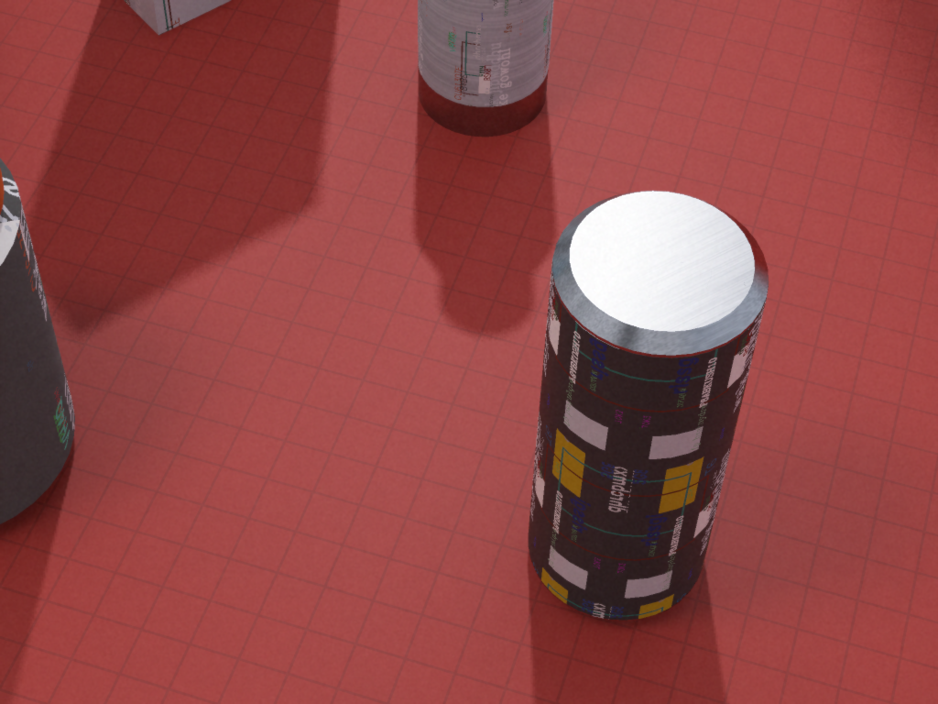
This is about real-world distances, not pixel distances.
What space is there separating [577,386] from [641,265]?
0.115ft

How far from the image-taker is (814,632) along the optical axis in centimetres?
52.7

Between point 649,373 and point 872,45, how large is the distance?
0.992 feet

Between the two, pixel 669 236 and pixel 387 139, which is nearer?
pixel 669 236

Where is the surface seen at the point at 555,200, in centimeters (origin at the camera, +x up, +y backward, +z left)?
(5.3, -63.1, -3.0)

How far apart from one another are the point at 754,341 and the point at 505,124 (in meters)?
0.225

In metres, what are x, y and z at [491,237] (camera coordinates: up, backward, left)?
(0.039, -0.620, -0.008)

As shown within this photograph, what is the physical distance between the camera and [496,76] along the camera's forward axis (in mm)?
627

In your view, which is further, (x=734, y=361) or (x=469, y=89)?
(x=469, y=89)

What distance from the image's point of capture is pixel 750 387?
22.94 inches

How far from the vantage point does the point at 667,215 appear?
0.447 metres

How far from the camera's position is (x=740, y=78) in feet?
2.203

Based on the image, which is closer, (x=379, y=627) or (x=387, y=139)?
(x=379, y=627)

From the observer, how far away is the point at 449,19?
2.004 ft

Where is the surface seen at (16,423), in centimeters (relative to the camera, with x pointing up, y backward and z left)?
(-2.1, -51.4, 12.9)

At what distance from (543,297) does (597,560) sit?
129 mm

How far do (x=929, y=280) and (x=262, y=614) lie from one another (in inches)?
10.01

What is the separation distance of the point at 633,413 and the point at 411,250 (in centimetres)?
18.8

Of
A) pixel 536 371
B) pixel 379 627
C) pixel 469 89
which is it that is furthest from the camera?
pixel 469 89

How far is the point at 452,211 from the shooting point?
62.7 cm

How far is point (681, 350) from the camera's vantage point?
16.72 inches

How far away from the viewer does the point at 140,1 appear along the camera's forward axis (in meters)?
0.676

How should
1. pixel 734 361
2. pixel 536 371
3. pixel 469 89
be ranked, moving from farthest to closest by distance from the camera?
pixel 469 89
pixel 536 371
pixel 734 361
